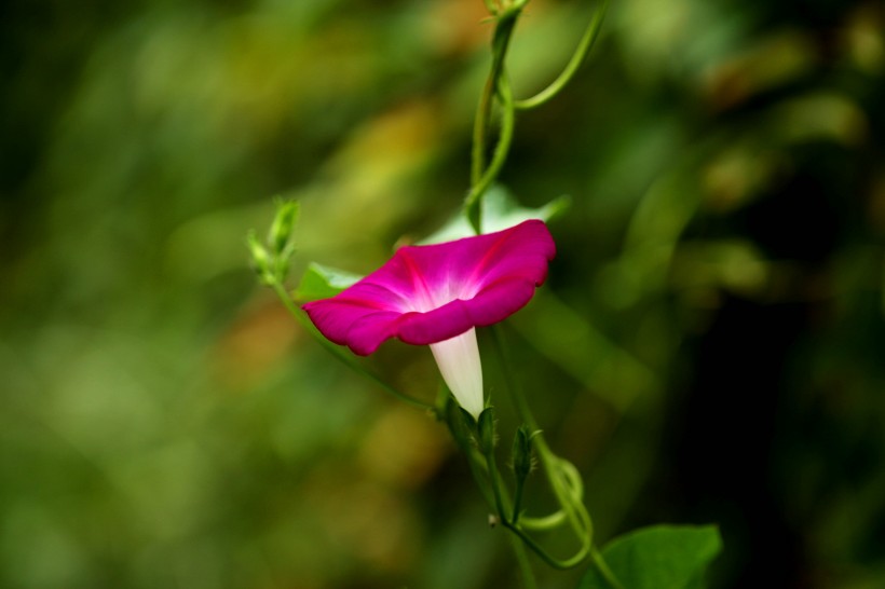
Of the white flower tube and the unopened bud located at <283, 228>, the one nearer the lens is the white flower tube.
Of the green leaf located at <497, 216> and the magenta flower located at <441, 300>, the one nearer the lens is the magenta flower.
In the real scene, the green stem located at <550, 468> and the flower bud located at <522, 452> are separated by 29 mm, point to point.
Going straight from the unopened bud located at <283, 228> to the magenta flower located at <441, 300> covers 63 mm.
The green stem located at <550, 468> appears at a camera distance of 328 mm.
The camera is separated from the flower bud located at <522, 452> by 301 mm.
